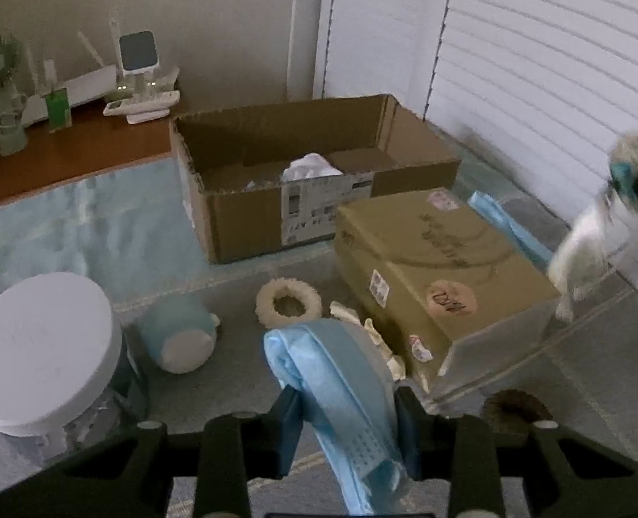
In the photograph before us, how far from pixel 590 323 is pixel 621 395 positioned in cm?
7.2

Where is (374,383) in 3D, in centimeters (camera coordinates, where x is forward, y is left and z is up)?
(12.7, -1.7, -3.8)

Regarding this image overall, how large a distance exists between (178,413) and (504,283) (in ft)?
0.70

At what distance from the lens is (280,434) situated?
0.10 meters

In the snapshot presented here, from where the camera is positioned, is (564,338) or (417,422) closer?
(417,422)

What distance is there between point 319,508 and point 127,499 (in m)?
0.17

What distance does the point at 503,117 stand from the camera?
482 mm

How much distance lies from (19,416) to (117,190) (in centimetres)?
29.7

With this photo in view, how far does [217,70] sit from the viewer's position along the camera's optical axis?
3.062 ft

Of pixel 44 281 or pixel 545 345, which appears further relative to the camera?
pixel 545 345

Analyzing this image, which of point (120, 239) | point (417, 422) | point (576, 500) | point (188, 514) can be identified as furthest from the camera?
point (120, 239)

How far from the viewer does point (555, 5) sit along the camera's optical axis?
0.36 m

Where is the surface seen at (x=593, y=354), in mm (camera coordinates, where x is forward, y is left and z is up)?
(282, -211, -71)

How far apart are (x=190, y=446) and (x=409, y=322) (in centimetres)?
17.8

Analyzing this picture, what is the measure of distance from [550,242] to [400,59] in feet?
1.51

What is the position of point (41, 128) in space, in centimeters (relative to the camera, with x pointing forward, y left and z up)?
(66.9, 52.1, 25.2)

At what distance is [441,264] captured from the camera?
25.5 cm

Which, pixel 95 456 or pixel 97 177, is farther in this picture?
pixel 97 177

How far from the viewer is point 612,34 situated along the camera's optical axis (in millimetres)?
311

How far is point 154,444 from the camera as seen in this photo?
8.2 centimetres

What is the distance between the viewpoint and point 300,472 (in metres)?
0.22

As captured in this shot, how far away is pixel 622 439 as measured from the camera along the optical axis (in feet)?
0.73

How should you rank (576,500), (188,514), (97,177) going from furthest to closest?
(97,177), (188,514), (576,500)
